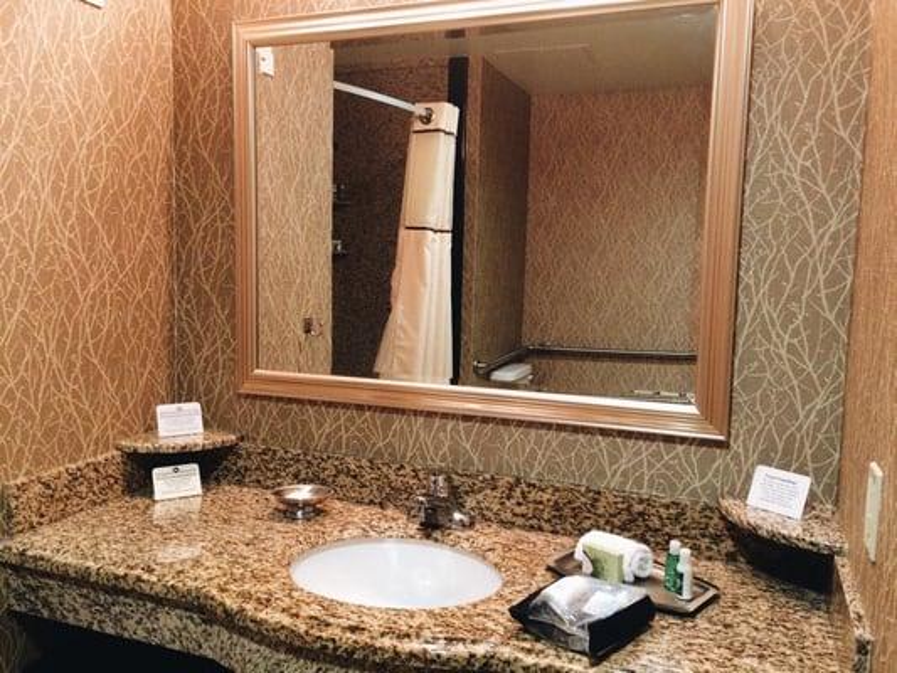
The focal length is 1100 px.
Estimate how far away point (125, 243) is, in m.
2.165
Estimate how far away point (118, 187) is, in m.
2.137
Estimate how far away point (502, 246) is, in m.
2.043
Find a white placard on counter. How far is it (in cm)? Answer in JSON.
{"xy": [778, 492], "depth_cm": 181.6}
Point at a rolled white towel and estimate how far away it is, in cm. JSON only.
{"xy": [616, 545], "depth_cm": 176.3}
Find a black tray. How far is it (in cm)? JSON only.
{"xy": [652, 588], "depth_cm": 174.2}
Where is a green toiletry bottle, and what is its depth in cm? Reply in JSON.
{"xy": [672, 567], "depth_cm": 172.7}
